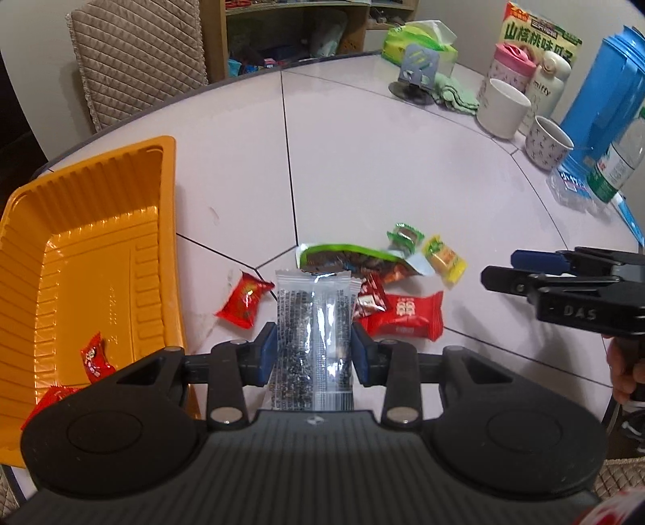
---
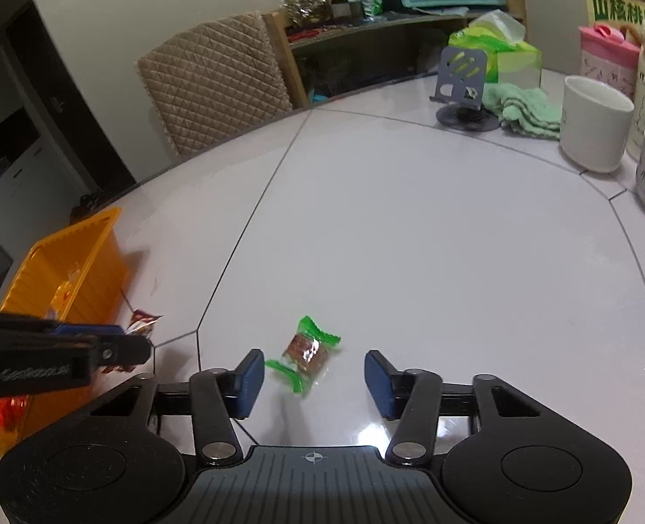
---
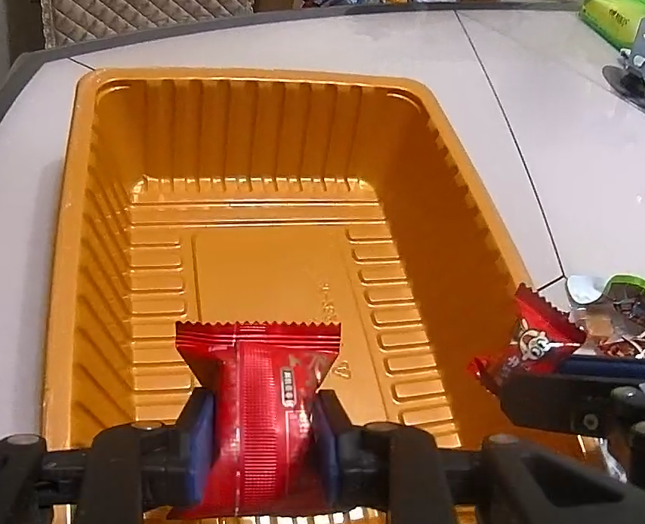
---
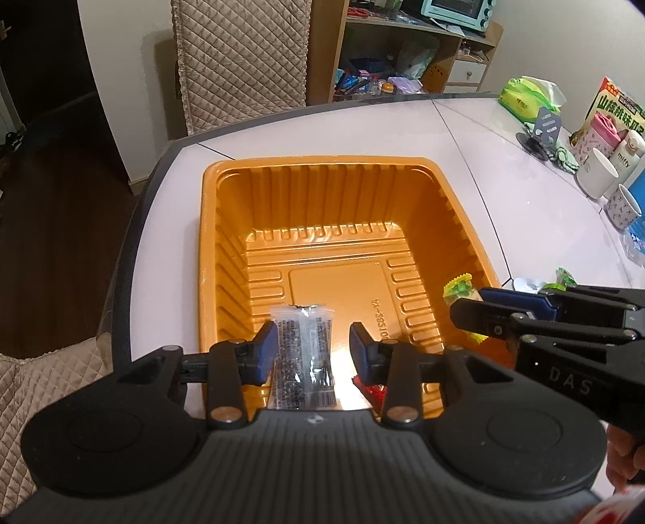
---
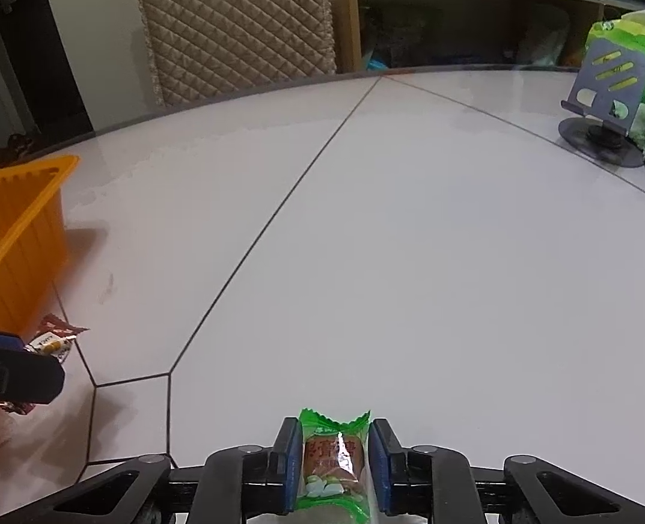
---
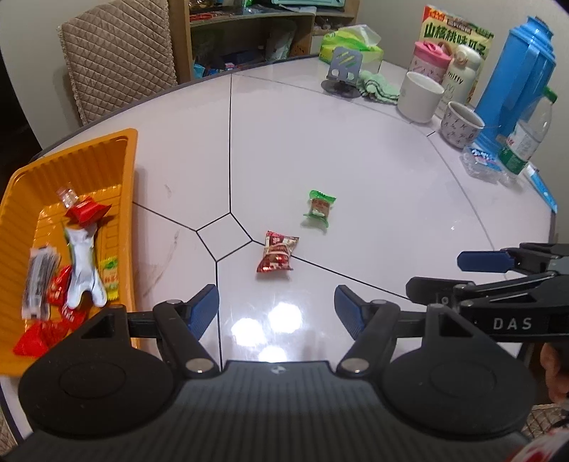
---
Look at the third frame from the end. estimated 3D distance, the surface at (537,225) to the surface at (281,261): 14.4 in
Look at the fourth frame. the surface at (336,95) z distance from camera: 37.0 in
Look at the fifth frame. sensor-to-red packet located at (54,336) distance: 6.2 in
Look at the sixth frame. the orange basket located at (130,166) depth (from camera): 9.5 in
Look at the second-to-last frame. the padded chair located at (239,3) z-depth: 34.6 in
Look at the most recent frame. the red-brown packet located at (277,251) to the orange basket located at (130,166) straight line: 6.9 in
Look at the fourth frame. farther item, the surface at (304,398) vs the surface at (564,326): the surface at (304,398)
